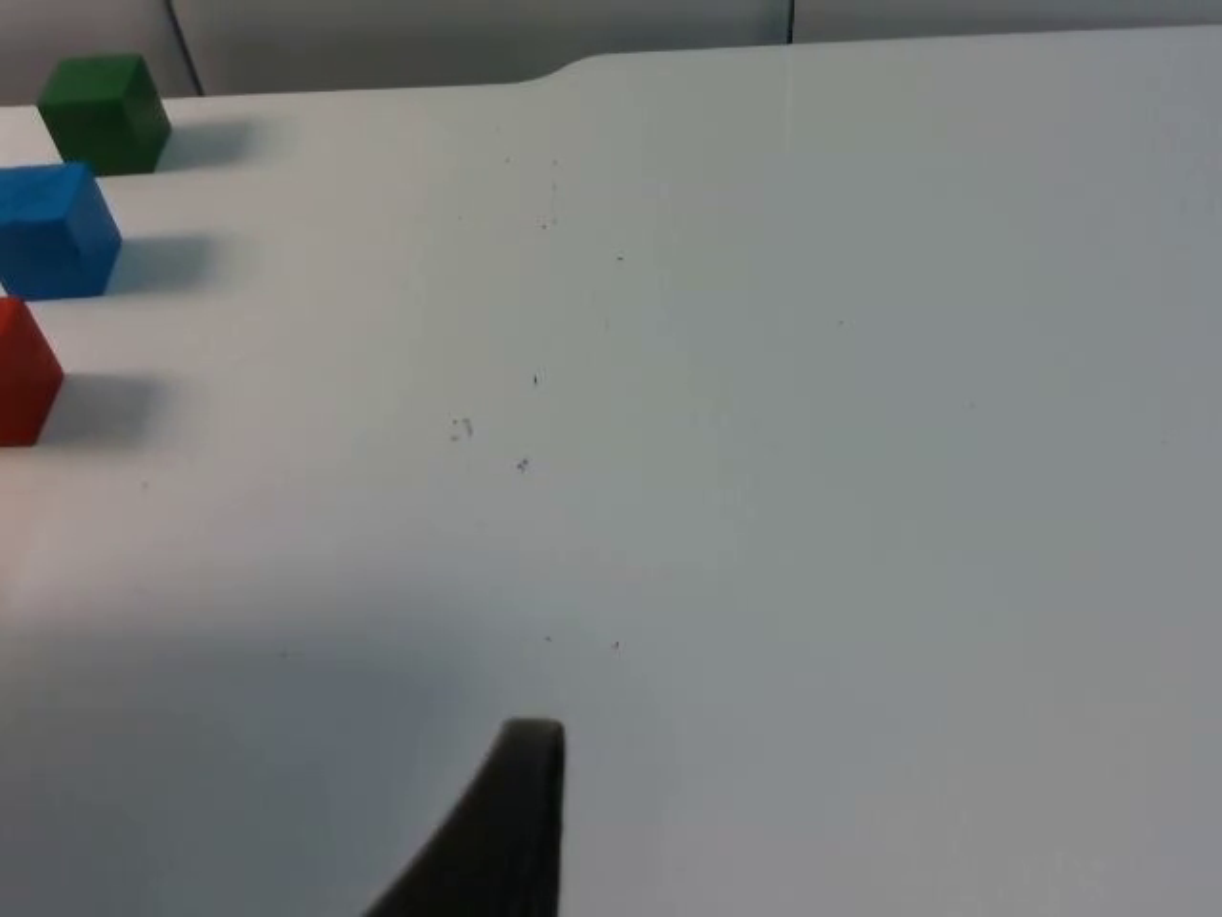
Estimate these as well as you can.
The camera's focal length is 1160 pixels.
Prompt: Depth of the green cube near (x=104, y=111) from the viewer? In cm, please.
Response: 66.2 centimetres

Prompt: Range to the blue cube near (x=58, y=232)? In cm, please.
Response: 58.8 centimetres

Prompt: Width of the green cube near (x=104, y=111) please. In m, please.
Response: 0.069 metres

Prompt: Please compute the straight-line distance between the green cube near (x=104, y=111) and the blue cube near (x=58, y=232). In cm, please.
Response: 11.2 centimetres

